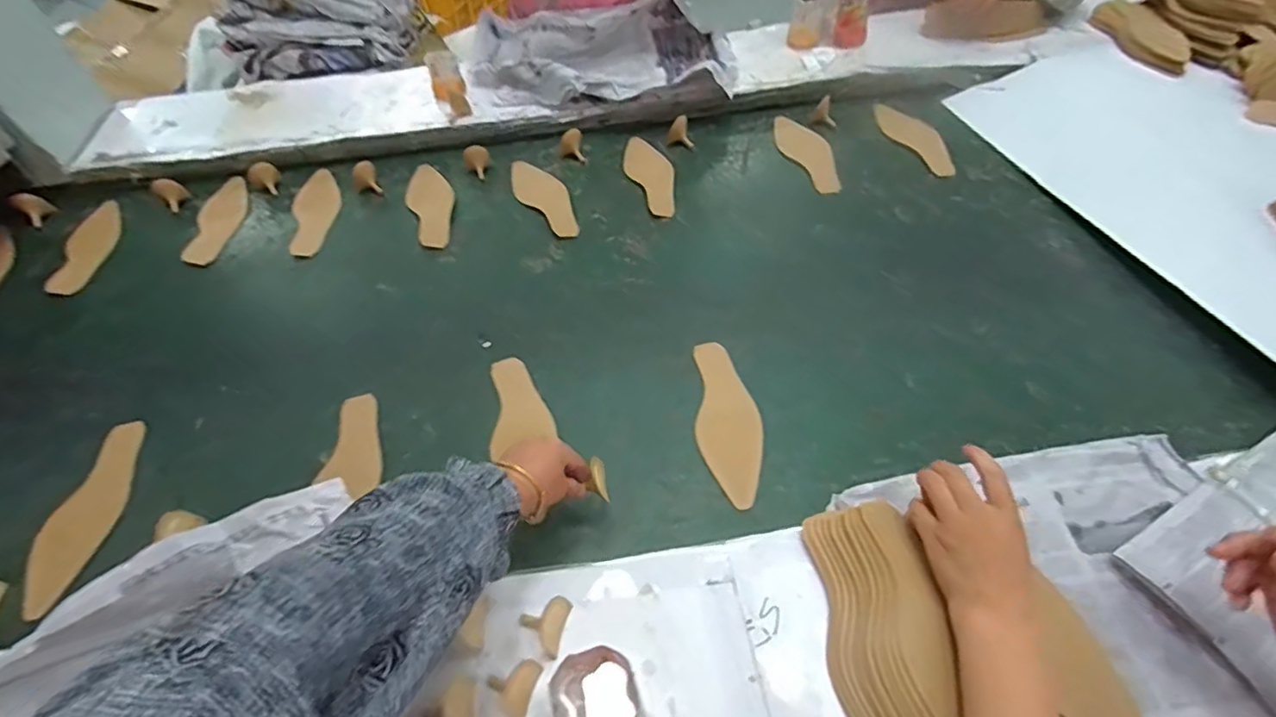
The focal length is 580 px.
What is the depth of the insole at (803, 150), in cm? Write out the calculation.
Opposite edges: (774, 118), (841, 189)
Physical size ≈ 17.5 cm
Size in the image = √((841 - 774)² + (189 - 118)²) = 98 px
Distance from the camera = focal length × physical size / size in the image = 580 × 17.5 / 98 = 103.6 cm
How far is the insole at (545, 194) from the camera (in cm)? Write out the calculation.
Opposite edges: (511, 166), (579, 229)
Physical size ≈ 16.0 cm
Size in the image = √((579 - 511)² + (229 - 166)²) = 93 px
Distance from the camera = focal length × physical size / size in the image = 580 × 16.0 / 93 = 99.8 cm
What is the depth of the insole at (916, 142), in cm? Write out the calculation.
Opposite edges: (874, 105), (955, 171)
Physical size ≈ 19.1 cm
Size in the image = √((955 - 874)² + (171 - 105)²) = 104 px
Distance from the camera = focal length × physical size / size in the image = 580 × 19.1 / 104 = 106.5 cm
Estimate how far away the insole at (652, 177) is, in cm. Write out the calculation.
Opposite edges: (629, 139), (675, 211)
Physical size ≈ 15.0 cm
Size in the image = √((675 - 629)² + (211 - 139)²) = 85 px
Distance from the camera = focal length × physical size / size in the image = 580 × 15.0 / 85 = 102.4 cm
